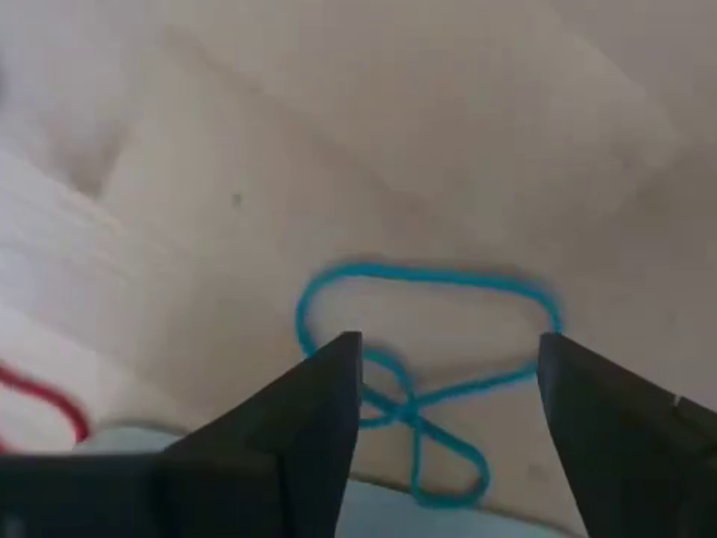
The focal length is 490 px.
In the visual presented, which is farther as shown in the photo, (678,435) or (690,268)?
(690,268)

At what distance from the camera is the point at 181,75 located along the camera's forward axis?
10.4 centimetres

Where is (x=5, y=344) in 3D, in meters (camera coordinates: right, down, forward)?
(-0.104, 0.022, 0.154)

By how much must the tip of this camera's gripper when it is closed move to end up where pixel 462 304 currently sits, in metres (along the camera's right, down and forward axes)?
(0.005, -0.009, 0.012)

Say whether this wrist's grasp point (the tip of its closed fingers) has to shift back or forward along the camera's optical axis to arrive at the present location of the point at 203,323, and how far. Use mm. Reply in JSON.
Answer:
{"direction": "forward", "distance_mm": 29}

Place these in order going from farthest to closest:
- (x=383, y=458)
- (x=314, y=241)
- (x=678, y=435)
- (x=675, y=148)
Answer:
(x=383, y=458) → (x=314, y=241) → (x=675, y=148) → (x=678, y=435)

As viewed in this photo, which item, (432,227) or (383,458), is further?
(383,458)

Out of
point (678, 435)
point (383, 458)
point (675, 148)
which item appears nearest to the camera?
point (678, 435)

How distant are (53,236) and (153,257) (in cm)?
2.6

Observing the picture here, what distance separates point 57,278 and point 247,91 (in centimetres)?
7.8

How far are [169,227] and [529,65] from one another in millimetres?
91

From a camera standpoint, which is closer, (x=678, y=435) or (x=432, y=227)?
(x=678, y=435)

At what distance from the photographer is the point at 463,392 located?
0.436 feet

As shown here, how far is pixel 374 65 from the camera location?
0.316ft

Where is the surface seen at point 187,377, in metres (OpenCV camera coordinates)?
(-0.050, 0.032, 0.148)

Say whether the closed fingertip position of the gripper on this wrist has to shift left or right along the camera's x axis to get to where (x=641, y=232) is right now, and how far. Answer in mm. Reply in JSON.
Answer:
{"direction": "right", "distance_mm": 42}

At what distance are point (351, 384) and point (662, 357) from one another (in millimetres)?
84

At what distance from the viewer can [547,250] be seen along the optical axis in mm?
109

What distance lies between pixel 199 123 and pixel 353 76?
0.117ft

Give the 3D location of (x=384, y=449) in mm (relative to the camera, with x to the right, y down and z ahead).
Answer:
(8, 55, 150)

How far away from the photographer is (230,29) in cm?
9.8

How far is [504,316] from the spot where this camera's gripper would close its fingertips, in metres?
0.020

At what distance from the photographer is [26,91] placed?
0.369 feet

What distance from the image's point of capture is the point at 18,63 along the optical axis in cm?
11.0

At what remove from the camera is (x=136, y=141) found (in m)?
0.114

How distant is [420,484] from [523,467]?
0.034 m

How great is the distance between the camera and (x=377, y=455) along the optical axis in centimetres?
15.1
